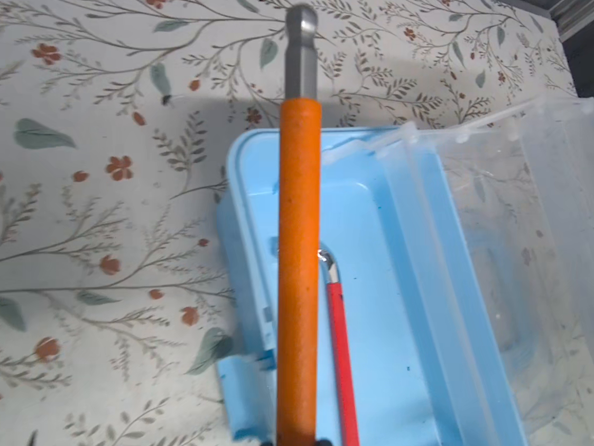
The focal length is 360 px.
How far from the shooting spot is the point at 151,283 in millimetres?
222

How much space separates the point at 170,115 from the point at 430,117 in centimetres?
25.9

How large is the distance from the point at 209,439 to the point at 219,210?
0.137m

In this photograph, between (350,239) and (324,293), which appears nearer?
(324,293)

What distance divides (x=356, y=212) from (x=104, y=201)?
187 mm

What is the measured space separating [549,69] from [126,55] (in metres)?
0.538

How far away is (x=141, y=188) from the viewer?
0.237 m

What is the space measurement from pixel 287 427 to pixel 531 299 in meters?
0.381

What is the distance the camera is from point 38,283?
0.647ft

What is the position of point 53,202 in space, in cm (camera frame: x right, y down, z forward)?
(-14.5, -1.1, 21.3)

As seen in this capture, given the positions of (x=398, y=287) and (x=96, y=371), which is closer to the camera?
(x=96, y=371)

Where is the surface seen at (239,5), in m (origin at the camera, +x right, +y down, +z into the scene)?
(-0.048, -0.168, 0.316)

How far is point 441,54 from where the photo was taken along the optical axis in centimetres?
41.8

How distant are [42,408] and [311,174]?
0.197 meters

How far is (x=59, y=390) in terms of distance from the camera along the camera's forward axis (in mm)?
186

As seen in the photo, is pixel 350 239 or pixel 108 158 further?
pixel 350 239

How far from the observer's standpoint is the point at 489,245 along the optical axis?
1.192ft

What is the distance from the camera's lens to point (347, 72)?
1.142 ft

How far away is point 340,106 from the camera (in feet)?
1.090

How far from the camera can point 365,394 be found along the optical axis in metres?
0.258

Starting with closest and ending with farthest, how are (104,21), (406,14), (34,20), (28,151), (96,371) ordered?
(96,371) < (28,151) < (34,20) < (104,21) < (406,14)

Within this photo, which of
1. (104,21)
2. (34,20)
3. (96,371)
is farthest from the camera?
(104,21)

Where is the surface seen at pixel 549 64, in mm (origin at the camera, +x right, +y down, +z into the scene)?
(349, -202, 517)
